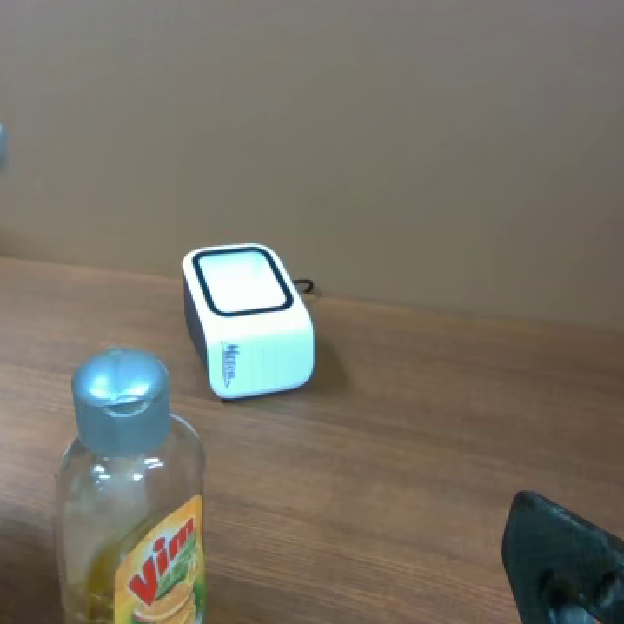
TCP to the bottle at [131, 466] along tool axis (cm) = 7
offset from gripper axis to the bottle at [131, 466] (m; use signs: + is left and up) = (+0.03, -0.05)
